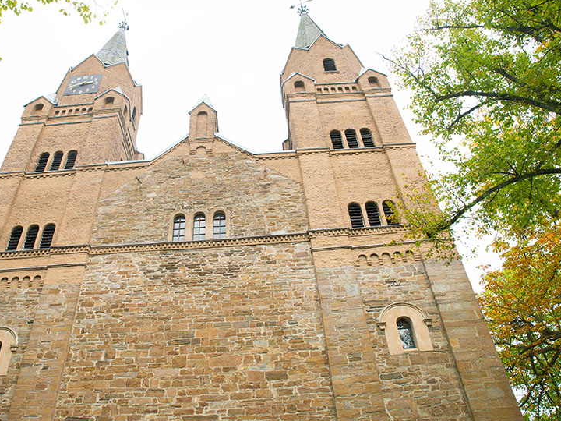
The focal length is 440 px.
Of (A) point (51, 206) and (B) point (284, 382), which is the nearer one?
(B) point (284, 382)

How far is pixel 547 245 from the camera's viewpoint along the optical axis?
12395 millimetres

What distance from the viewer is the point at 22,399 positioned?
11.2 m

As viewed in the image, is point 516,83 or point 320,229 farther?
point 320,229

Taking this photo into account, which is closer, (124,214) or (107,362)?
(107,362)

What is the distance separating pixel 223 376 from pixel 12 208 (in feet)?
34.6

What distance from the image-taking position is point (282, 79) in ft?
78.4

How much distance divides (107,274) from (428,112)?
10.8 metres

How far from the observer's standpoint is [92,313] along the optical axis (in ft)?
42.2

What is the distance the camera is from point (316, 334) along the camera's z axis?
12.5 m

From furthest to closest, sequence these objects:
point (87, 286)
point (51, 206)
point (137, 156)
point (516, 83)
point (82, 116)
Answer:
point (137, 156)
point (82, 116)
point (51, 206)
point (87, 286)
point (516, 83)

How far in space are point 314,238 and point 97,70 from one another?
52.3 feet

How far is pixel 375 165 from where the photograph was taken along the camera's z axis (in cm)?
1681

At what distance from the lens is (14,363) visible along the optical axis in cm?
1201

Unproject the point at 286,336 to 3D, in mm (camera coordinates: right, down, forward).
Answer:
(148, 3512, 12430)

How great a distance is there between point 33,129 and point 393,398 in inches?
696

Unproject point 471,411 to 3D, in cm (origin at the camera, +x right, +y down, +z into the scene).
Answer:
(460, 488, 1117)

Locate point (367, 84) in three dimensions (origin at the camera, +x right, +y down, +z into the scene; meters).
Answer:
(3.82, -5.58, 20.04)

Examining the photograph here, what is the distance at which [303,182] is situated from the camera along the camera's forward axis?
1602cm

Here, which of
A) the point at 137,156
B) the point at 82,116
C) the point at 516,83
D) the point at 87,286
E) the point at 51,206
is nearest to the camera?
the point at 516,83

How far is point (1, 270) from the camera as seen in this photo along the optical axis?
45.4 feet

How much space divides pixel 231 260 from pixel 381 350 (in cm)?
513

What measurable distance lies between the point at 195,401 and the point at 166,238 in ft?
18.1
